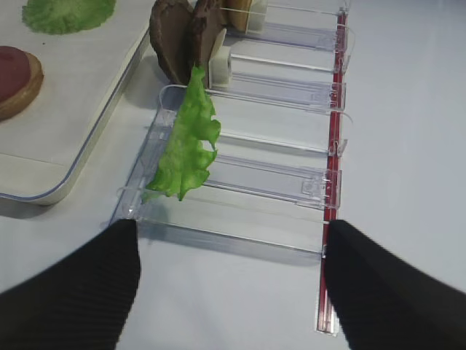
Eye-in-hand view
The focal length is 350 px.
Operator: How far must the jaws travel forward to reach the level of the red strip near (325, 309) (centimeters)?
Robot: About 10.3 centimeters
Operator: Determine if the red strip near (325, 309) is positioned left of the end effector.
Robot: No
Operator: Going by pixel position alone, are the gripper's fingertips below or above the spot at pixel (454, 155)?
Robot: Below
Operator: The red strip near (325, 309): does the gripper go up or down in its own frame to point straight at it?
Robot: Down
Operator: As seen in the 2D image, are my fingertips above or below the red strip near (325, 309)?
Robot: Above
